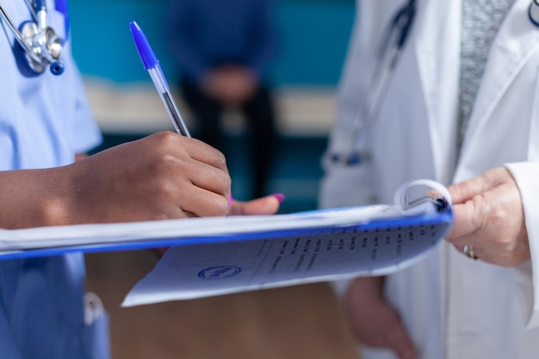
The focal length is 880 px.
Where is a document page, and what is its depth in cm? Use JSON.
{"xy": [282, 261], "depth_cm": 69.2}
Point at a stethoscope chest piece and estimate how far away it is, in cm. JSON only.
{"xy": [40, 48], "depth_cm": 71.5}
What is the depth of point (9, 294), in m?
0.723
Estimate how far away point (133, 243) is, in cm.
59.9
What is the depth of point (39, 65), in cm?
73.1
